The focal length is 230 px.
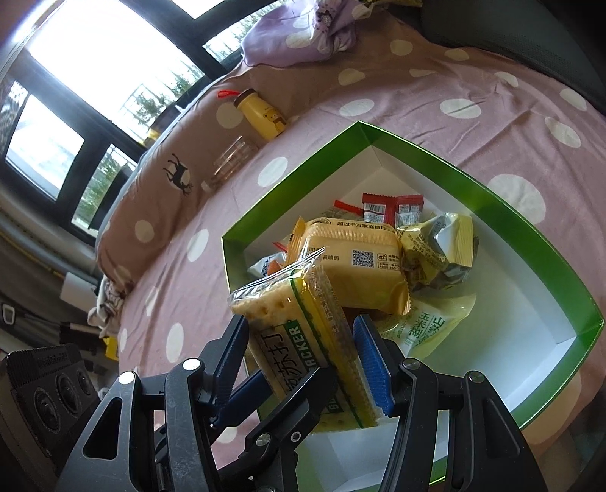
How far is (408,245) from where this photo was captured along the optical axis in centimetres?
14.6

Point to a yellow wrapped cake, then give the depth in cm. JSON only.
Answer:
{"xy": [356, 272], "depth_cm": 13.6}

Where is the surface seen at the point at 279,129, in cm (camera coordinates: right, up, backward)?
(-4.8, 28.5, -45.7)

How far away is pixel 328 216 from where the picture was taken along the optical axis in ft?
0.846

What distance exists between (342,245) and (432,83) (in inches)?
16.02

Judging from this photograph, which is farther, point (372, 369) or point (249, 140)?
point (249, 140)

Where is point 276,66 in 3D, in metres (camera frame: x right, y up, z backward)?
(-0.058, 0.444, -0.400)

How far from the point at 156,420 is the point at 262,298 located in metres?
0.403

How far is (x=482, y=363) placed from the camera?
11.8cm

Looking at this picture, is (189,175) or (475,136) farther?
(189,175)

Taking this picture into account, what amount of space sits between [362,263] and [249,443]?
11.5 centimetres

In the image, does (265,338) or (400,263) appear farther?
(400,263)

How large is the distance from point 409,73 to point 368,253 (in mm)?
478

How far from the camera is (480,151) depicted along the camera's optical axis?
19.2 cm

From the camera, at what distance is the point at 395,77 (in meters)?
0.353

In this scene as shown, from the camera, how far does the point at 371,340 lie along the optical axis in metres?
0.092

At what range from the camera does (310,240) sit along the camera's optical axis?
0.509 feet

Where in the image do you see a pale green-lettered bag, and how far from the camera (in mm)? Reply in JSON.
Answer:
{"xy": [424, 321], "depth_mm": 129}

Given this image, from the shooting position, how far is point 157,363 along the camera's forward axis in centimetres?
35.4
